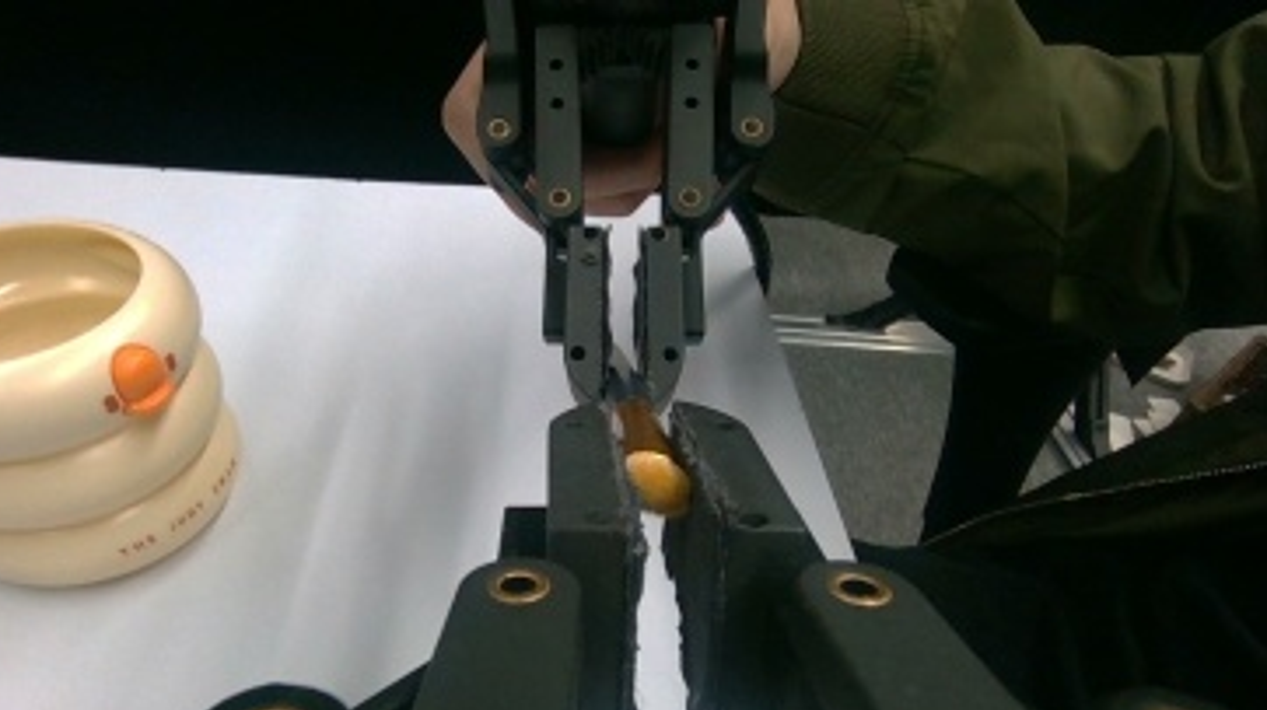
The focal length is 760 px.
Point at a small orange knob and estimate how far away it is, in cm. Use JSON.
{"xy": [138, 365], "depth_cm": 22.8}
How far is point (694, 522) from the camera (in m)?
0.092
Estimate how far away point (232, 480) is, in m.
0.298
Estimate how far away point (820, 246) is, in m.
1.687
